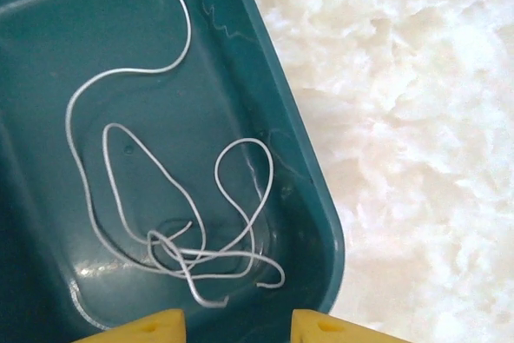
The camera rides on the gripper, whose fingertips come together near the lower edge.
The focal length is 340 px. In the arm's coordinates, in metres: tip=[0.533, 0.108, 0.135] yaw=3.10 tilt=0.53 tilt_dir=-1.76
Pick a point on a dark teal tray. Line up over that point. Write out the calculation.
Dark teal tray: at (34, 41)
Spot straight below the gripper: (220, 270)
Offset right in the picture ~ -0.111 m
Offset up in the picture ~ 0.136 m
Picture right, in the arm's axes = (cos(yaw), sin(yaw)) = (cos(3.10), sin(3.10)) = (-0.999, 0.042)
Picture up, in the arm's axes = (-sin(yaw), cos(yaw)) = (-0.042, -0.999)
Move = offset right * picture right + offset up * picture up = -0.111 * (-0.999, 0.042) + 0.136 * (-0.042, -0.999) = (0.105, -0.141) m
Goal = tip + move = (0.533, 0.108) + (0.105, -0.141) = (0.638, -0.033) m
Length of the move = sqrt(0.105**2 + (-0.141)**2) = 0.176 m
Lined up before moving (within 0.02 m)? 0.176 >= 0.02, so no
